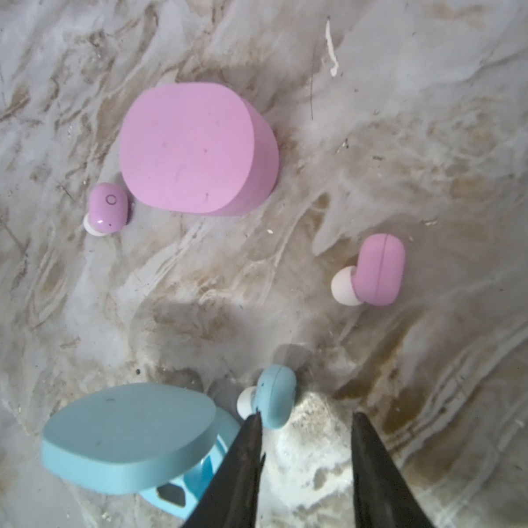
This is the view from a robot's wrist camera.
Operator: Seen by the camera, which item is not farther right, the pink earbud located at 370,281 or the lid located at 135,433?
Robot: the lid
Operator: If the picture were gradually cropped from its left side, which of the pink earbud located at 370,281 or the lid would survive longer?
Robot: the pink earbud
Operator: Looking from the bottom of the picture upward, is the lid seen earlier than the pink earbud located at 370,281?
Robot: yes
